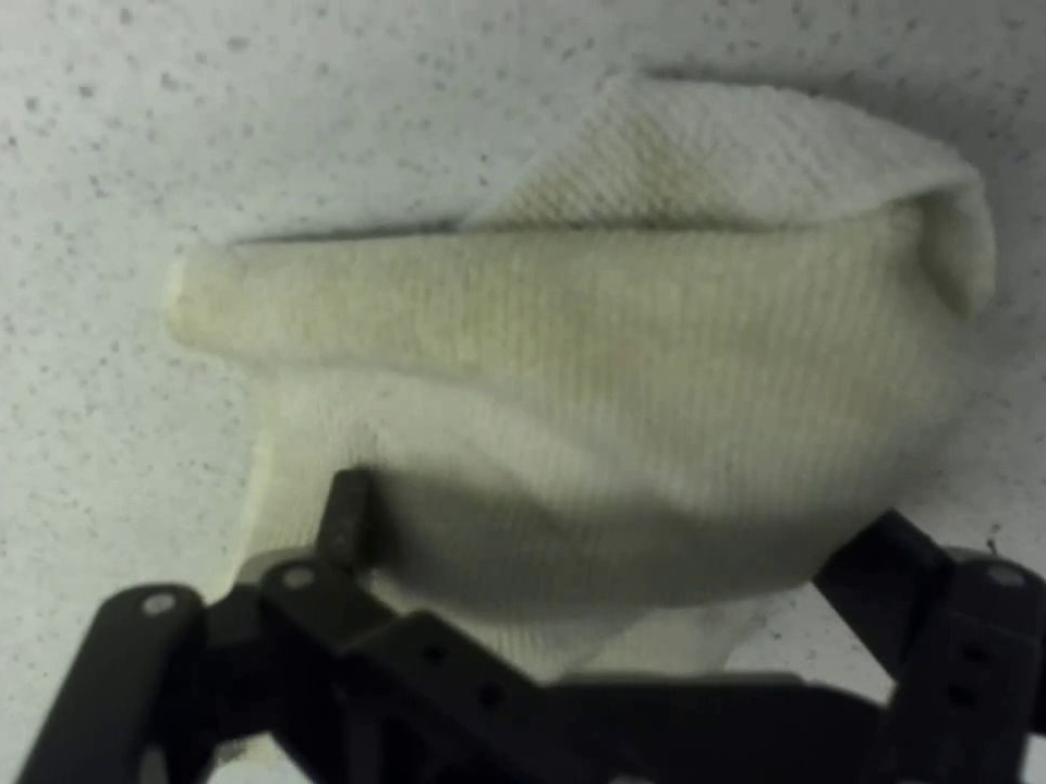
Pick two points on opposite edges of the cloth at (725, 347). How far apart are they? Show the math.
Physical size: about 14.6 cm
Endpoints: (248, 547), (991, 237)
Size in pixels = sqrt((991 - 248)^2 + (547 - 237)^2) = 805 px
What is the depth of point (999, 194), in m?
0.135
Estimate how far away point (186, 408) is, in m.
0.169
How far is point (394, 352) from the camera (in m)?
0.140
